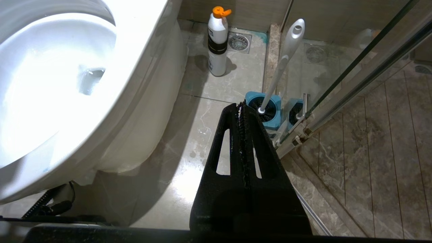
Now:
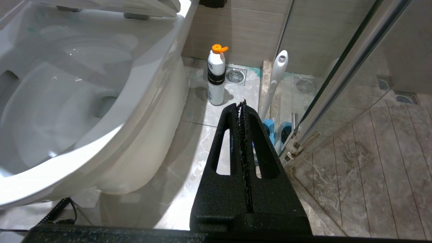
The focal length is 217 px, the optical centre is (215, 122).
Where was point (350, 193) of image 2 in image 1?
[356, 171]
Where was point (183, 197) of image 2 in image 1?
[183, 174]
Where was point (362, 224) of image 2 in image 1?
[366, 203]
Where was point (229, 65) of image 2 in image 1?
[232, 30]
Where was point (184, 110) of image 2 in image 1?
[183, 82]
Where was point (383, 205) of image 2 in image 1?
[389, 184]
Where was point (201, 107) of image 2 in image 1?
[202, 78]
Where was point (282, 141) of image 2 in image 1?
[291, 123]
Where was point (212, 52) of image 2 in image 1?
[212, 16]
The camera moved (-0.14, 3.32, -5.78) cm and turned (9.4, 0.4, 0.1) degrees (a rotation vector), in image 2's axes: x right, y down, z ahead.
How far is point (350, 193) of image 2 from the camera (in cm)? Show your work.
Match in image 1: (356, 171)
Lens distortion: small
Corrected for the turn = (356, 171) rotated by (-9.4, -0.4, -0.1) degrees = (361, 210)
Shift in y = 210 - 193 = 17 px
Pixels from centre = 210 - 122 = 88 px
Depth = (focal length * move down - pixels from centre * move ahead) / shift = (217 * 3.32 - 88 * (-5.78)) / 17 = (720.44 - (-508.64)) / 17 = 1229.08 / 17 = 72.3 cm
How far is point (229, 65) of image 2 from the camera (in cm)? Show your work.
Match in image 1: (232, 30)
Lens distortion: small
Corrected for the turn = (232, 30) rotated by (-9.4, -0.4, -0.1) degrees = (229, 70)
Shift in y = 70 - 65 = 5 px, too small to triangulate
Depth ≈ 104.2 cm
